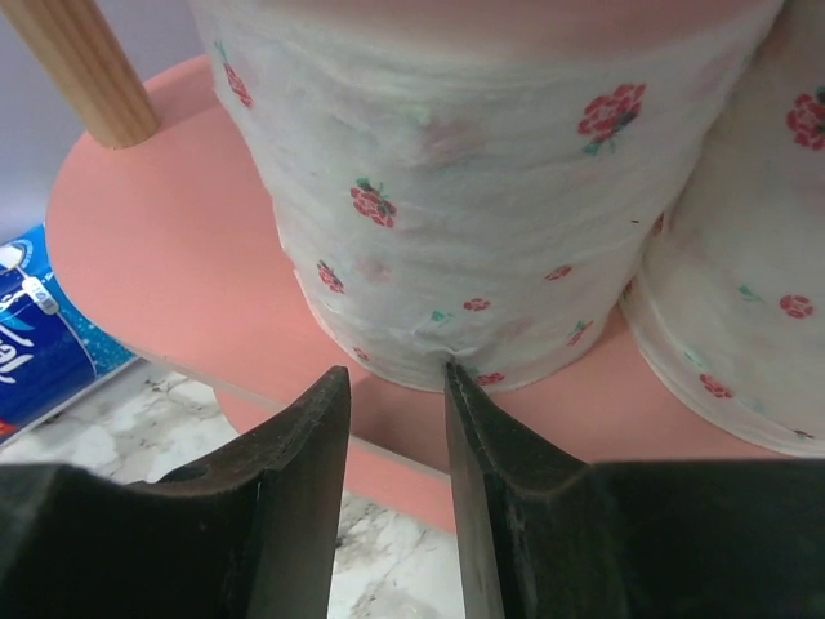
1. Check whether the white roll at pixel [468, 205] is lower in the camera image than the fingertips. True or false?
false
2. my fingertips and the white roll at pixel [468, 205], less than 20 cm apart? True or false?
true
